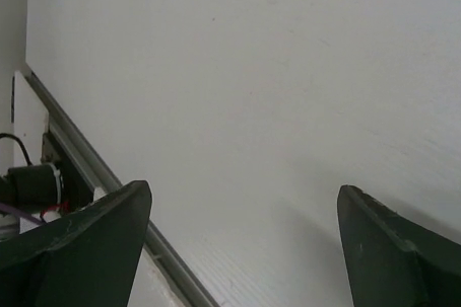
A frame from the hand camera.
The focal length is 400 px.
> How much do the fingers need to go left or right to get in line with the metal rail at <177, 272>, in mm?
63 millimetres to the left
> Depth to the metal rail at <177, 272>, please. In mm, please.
334 millimetres
